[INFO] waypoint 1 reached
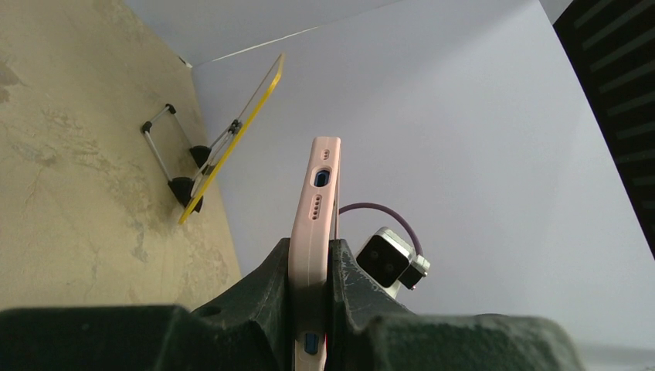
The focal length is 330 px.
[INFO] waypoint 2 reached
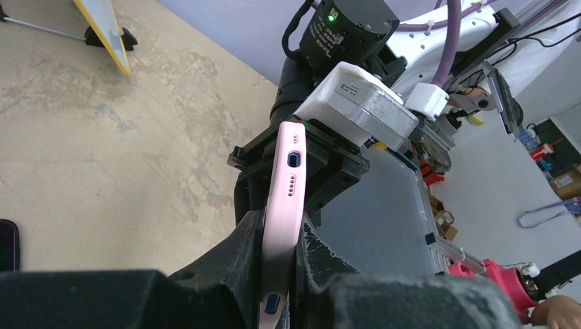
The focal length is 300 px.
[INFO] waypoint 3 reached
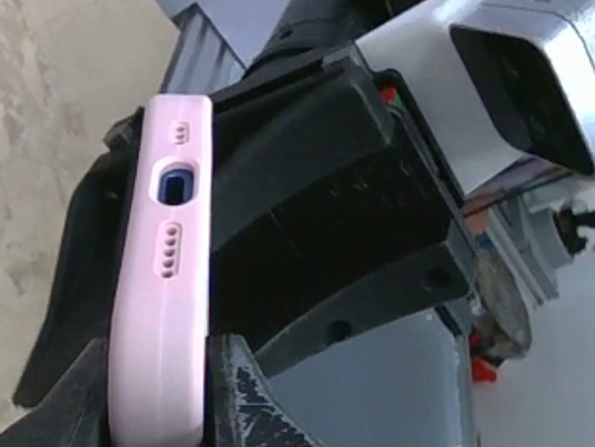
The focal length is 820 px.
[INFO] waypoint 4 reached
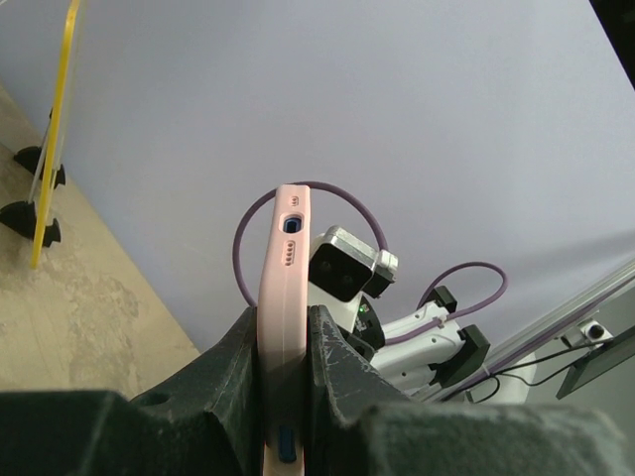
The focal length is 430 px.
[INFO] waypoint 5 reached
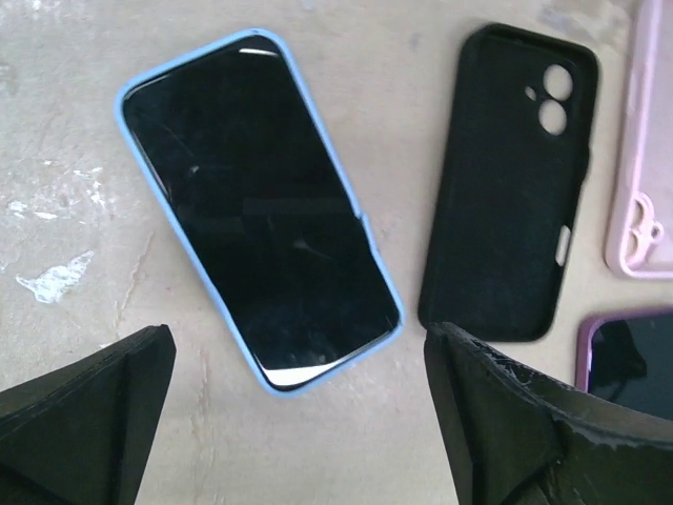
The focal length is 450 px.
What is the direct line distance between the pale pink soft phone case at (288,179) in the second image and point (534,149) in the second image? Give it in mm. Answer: 3371
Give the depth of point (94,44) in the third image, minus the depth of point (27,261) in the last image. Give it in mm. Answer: 447
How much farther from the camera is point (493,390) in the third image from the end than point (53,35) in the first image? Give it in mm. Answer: 2949
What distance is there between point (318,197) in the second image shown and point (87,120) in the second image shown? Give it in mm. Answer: 355
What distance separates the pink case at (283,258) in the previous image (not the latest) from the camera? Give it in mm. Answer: 114
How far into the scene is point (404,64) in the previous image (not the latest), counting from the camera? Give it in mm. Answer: 752
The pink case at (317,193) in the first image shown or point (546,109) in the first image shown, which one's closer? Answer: pink case at (317,193) in the first image shown
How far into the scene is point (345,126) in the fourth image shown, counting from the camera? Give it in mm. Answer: 764
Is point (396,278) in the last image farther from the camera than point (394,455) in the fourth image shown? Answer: yes
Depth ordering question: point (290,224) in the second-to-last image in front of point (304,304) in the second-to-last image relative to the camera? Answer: no
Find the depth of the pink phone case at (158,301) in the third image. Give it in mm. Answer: 106
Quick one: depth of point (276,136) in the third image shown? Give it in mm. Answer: 212
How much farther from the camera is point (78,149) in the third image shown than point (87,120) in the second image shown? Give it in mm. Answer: 164
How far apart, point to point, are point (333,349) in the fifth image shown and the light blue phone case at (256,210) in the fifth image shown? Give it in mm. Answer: 72
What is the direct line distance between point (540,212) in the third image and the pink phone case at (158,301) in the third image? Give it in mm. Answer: 1497
